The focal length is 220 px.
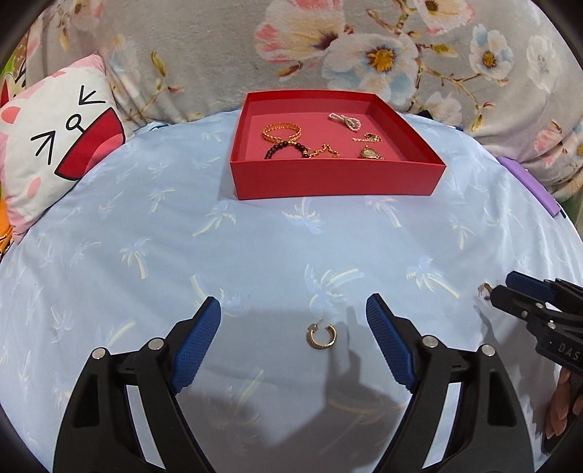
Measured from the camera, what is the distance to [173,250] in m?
0.18

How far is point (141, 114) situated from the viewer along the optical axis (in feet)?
1.33

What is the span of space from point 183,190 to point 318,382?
0.797 feet

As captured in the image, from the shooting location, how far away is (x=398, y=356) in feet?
0.23

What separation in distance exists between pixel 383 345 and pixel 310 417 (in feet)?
0.20

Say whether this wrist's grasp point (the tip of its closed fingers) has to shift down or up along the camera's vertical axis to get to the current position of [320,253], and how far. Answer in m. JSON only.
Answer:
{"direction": "up", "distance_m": 0.021}

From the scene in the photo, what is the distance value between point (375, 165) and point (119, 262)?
10.54 inches

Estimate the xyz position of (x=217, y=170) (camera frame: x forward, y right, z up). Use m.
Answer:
(0.270, -0.096, 0.085)

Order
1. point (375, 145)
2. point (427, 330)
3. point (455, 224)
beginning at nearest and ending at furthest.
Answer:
point (427, 330)
point (455, 224)
point (375, 145)

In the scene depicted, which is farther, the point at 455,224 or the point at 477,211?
the point at 477,211

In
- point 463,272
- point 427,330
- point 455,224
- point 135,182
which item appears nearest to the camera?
point 427,330

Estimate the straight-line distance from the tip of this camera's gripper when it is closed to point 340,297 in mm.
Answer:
42

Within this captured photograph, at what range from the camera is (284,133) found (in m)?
0.32

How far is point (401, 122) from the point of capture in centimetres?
28.2

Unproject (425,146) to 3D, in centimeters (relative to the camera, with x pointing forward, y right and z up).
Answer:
(24.0, 17.6, 11.8)

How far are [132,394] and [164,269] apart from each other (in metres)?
0.11

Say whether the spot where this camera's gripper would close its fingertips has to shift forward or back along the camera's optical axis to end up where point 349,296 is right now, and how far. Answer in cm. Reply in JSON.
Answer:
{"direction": "forward", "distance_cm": 2.1}

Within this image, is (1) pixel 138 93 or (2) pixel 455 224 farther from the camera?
(1) pixel 138 93

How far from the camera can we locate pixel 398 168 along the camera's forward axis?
0.687 ft

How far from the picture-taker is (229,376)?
4.33 inches

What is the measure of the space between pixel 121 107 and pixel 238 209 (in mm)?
512

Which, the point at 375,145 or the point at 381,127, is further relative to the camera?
the point at 381,127

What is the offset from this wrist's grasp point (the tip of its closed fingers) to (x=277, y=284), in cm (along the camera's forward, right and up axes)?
(2.8, -1.0, 0.0)

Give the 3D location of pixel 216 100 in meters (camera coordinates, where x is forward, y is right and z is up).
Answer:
(0.418, -0.169, 0.307)

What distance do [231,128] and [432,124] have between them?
1.449 feet

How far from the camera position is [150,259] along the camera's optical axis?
170 mm

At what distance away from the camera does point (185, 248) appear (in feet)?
0.59
